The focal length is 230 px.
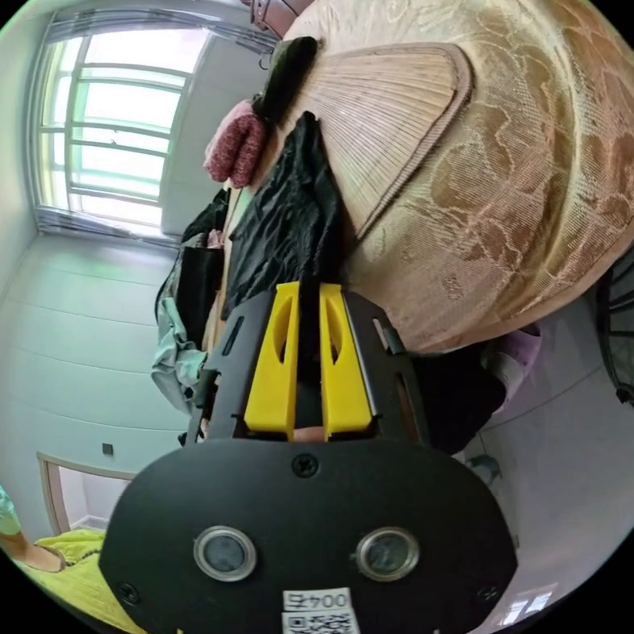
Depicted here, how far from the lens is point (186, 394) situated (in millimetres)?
1306

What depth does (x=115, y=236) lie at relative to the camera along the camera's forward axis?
277.0cm

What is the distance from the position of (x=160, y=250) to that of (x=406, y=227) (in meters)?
4.429

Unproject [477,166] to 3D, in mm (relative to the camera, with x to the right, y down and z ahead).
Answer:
(140, -123, 136)

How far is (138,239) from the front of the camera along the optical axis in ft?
9.807

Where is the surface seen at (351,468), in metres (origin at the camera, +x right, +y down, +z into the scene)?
(0.009, 0.037, 0.049)

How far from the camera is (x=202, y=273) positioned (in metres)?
1.229

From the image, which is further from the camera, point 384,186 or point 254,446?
point 384,186

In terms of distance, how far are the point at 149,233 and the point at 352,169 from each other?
415.4cm

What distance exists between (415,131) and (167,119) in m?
3.495

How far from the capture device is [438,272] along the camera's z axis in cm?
20.7

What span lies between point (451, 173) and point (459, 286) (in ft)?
0.371

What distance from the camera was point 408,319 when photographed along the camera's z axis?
0.263m

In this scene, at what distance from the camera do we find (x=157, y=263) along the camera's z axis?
3.233 metres

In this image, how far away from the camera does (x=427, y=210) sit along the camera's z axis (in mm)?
182

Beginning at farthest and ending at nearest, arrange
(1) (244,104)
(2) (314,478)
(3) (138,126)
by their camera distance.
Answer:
(3) (138,126), (1) (244,104), (2) (314,478)

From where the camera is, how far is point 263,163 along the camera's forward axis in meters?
0.775

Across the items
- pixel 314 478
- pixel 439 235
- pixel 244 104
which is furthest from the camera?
pixel 244 104

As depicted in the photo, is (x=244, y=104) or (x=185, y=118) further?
(x=185, y=118)

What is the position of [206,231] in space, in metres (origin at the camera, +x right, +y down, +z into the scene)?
(-0.800, -0.610, 1.437)

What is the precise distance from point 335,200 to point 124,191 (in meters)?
4.146

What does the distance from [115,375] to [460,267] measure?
3.479 m

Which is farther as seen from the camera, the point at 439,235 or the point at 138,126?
the point at 138,126
